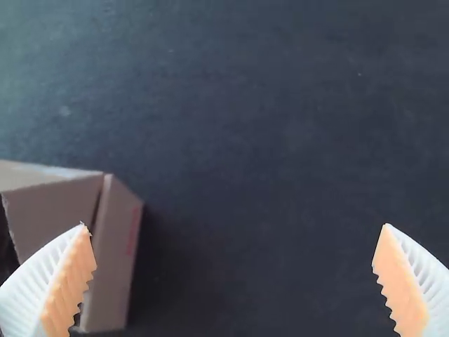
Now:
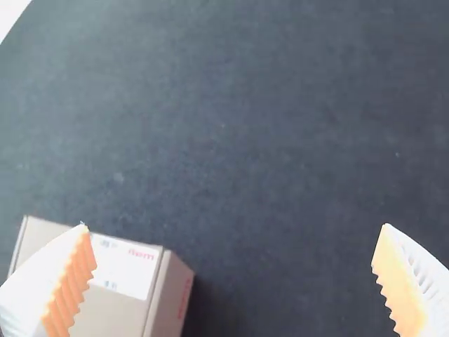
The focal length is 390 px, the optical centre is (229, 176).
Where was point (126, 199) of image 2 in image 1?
[72, 132]
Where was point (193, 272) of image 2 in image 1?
[142, 202]
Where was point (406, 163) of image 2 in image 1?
[369, 85]
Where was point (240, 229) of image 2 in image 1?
[190, 154]
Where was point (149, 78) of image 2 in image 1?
[96, 12]
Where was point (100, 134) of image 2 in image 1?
[47, 70]
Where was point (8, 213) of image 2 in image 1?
out of view
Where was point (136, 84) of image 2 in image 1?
[84, 19]
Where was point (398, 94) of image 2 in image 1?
[358, 18]
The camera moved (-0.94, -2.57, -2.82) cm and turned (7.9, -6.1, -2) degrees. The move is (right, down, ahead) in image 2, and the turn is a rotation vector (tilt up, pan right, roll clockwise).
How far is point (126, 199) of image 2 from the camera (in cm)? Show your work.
In image 1: (72, 132)
Lens distortion: too large to triangulate
Estimated depth ≈ 45.2 cm
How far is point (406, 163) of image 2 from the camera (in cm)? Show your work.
In image 1: (369, 85)
Lens distortion: too large to triangulate
Estimated depth ≈ 41.5 cm
